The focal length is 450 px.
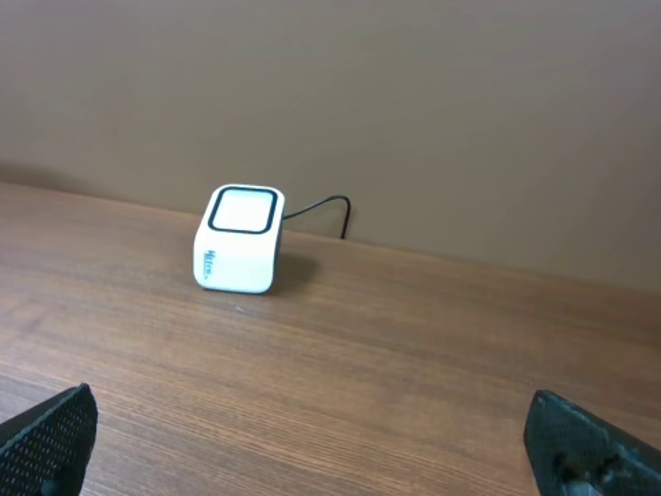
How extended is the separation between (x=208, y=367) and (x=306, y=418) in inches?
3.92

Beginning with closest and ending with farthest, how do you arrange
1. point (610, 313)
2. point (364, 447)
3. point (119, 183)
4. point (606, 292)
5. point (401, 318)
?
point (364, 447)
point (401, 318)
point (610, 313)
point (606, 292)
point (119, 183)

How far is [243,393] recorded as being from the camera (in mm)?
358

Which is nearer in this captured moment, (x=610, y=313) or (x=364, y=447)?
(x=364, y=447)

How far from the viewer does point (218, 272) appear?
1.594 feet

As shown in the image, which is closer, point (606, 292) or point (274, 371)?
point (274, 371)

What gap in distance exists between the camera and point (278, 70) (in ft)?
1.90

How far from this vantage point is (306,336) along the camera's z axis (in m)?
0.43

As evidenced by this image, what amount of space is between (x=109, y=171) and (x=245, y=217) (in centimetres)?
34.2

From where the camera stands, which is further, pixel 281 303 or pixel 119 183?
pixel 119 183

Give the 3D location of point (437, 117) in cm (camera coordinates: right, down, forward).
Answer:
(13.1, -16.1, 55.7)

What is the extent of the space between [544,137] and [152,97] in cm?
53.1

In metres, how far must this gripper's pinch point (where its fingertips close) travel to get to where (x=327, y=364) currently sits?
0.31

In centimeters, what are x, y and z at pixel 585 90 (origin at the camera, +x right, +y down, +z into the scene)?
(28.5, -17.6, 50.8)

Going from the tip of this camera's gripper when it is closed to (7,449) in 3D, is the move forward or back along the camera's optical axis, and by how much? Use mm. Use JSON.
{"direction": "back", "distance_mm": 29}

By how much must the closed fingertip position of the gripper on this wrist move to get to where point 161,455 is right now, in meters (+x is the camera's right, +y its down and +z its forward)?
(-0.111, 0.107, 0.203)

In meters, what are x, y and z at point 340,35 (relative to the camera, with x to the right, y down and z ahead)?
(0.012, -0.260, 0.544)

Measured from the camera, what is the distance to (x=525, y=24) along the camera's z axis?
1.624ft

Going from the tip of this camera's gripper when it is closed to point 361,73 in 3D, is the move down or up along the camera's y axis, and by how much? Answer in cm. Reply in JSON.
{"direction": "up", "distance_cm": 25.1}

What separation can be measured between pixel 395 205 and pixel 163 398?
0.39m

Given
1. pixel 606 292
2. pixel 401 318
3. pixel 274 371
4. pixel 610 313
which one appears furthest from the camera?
pixel 606 292

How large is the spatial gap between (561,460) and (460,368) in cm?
34.3

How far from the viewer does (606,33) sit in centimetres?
48.2

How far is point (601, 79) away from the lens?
500mm

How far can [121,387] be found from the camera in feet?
1.15

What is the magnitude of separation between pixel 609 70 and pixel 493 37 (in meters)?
0.13

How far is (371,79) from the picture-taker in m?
0.56
